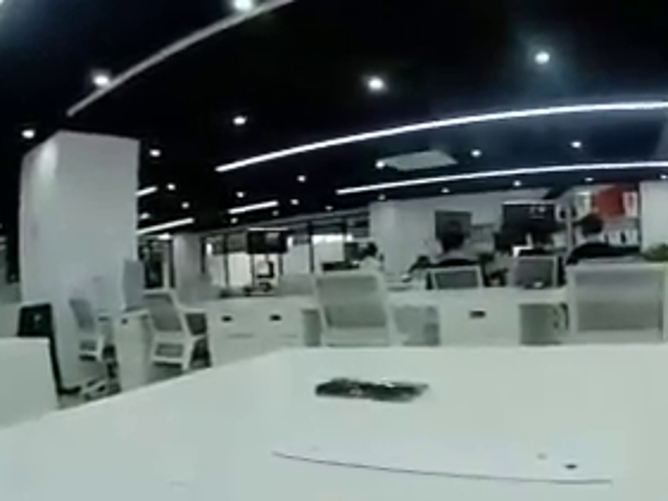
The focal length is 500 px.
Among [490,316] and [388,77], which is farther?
[388,77]

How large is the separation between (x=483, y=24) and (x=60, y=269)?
404.8 cm

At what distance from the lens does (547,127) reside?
4.333 meters

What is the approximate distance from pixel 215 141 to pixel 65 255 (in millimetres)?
2053

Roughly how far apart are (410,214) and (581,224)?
64.74 inches

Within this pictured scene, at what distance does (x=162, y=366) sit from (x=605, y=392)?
3.331 meters

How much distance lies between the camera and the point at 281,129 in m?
5.158

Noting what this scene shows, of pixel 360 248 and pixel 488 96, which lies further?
pixel 360 248

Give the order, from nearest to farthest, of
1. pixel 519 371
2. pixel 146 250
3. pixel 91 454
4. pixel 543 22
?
pixel 91 454 < pixel 519 371 < pixel 543 22 < pixel 146 250

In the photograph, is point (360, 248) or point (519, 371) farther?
point (360, 248)

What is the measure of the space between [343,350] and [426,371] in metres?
0.337

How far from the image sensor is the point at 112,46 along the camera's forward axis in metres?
3.498

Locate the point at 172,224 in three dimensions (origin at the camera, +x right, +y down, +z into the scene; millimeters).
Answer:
(-1883, -340, 5618)

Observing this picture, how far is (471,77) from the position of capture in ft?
13.250

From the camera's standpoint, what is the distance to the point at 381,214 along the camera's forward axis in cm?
488.9

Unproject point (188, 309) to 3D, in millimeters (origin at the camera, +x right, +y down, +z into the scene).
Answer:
(-990, 365, 3286)

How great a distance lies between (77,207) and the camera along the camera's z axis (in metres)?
4.423

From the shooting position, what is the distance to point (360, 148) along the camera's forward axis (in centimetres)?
499.7

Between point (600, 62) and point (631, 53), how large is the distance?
292mm

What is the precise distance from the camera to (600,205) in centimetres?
420.9

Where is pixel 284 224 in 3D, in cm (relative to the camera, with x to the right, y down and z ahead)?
(-53.2, -28.0, 530.2)

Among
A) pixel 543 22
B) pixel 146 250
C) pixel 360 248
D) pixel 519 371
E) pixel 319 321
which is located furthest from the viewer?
pixel 146 250

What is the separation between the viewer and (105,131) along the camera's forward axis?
4933 mm
